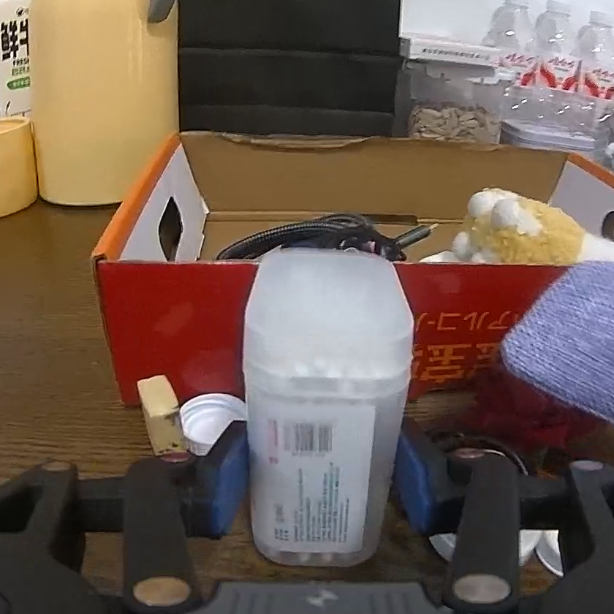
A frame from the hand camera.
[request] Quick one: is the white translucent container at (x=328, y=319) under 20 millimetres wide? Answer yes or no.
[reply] no
